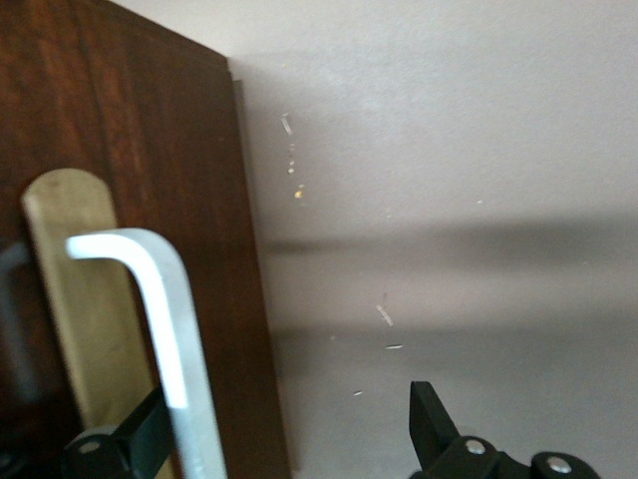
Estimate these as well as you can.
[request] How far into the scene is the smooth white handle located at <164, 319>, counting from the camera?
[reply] 11.6 centimeters
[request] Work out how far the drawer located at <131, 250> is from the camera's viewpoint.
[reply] 11.5 centimeters
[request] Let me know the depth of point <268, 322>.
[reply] 29.2 centimeters
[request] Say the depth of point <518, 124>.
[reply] 21.5 centimeters
